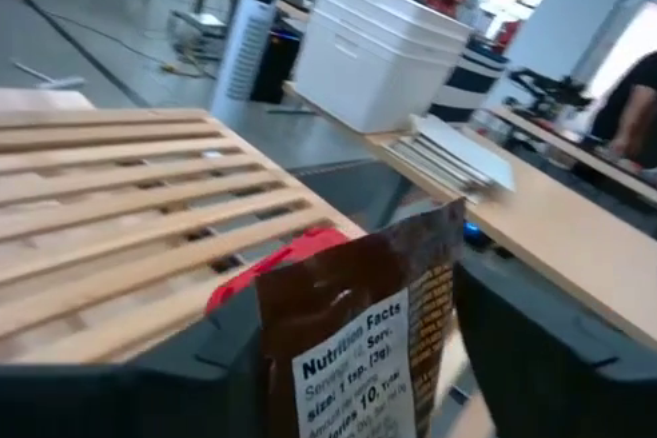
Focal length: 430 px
What is the fingertip distance to the orange packet at x=362, y=347? (Unit: centimeters)
1.7 centimetres.
